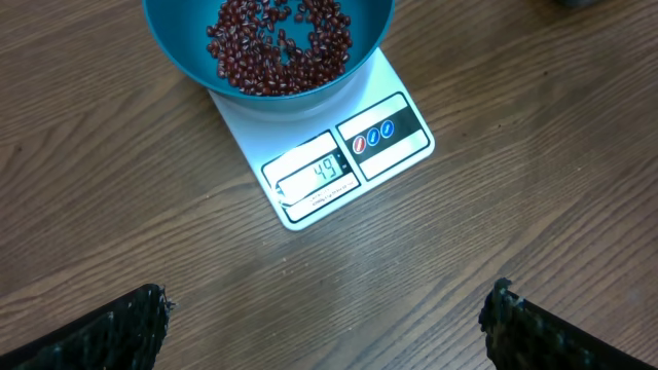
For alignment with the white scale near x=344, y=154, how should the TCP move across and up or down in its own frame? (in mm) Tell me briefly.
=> It's 13 mm to the right and 31 mm down.
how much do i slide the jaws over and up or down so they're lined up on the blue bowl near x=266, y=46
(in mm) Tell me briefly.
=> Shift 53 mm to the left and 54 mm up.
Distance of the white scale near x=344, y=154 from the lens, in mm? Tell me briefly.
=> I'd estimate 289 mm.
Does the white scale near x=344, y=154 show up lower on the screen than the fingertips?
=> No.
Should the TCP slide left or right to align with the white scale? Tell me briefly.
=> I'm going with right.
